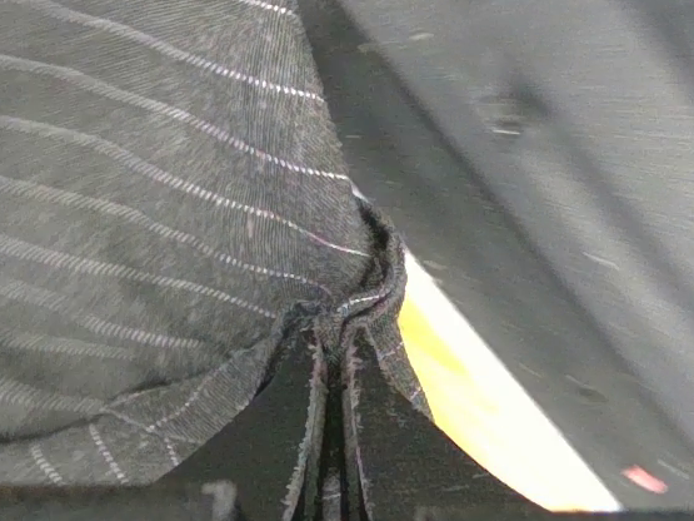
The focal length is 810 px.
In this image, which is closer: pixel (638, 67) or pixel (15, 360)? Pixel (638, 67).
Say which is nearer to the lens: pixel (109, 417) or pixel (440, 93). Pixel (440, 93).
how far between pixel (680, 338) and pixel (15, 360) 135 mm.
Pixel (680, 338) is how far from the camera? 156 mm.
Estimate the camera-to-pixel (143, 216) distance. 156 mm.
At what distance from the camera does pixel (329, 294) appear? 157 mm.
